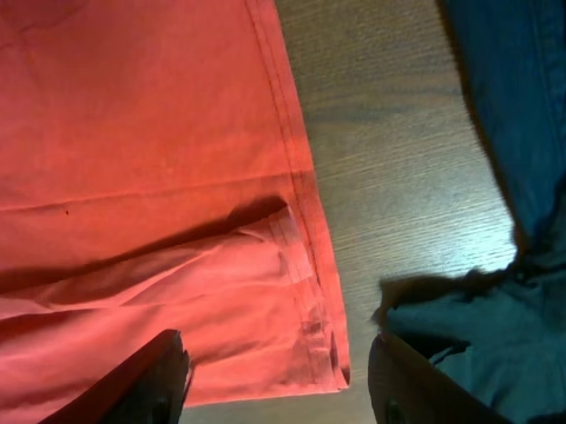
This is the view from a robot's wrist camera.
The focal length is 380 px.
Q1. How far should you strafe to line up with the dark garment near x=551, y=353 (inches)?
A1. 7.5 in to the right

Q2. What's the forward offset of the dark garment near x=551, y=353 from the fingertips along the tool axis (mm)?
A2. 127 mm

